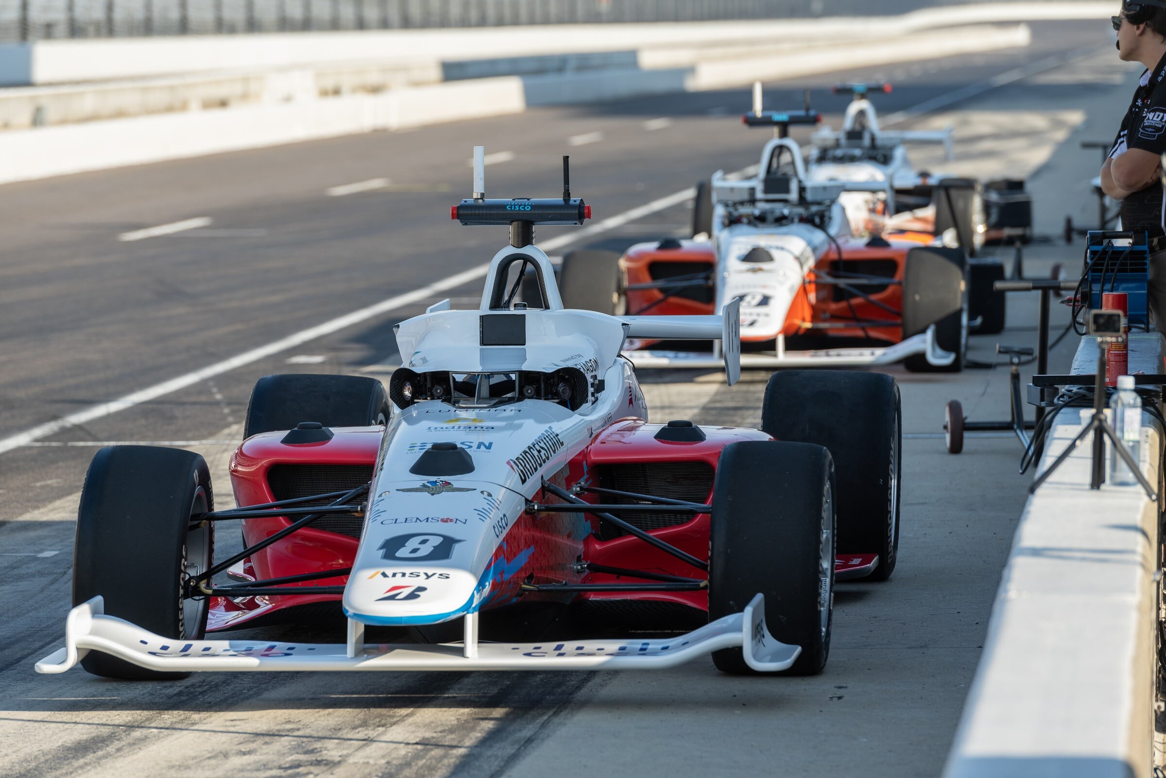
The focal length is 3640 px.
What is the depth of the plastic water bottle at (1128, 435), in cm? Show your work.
Endpoints: (1127, 375), (1123, 486)
Real size ≈ 32.4 cm
Apparent size = √((1127 - 1123)² + (486 - 375)²) = 111 px
Depth = focal length · real size / apparent size = 3640 · 32.4 / 111 = 1062.5 cm
